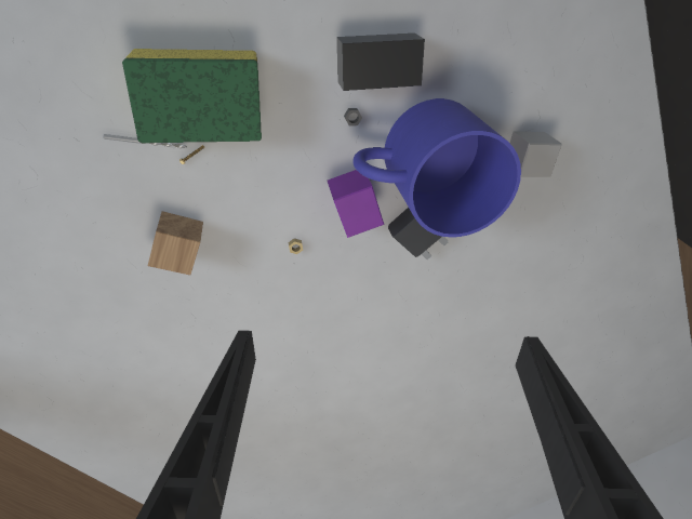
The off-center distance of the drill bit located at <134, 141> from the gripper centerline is 7.2 inches to the left.
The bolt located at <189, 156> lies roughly 12.6 inches from the fingertips.
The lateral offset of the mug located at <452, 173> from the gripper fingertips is 3.2 inches to the right.
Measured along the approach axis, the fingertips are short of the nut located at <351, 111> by 11.8 inches.
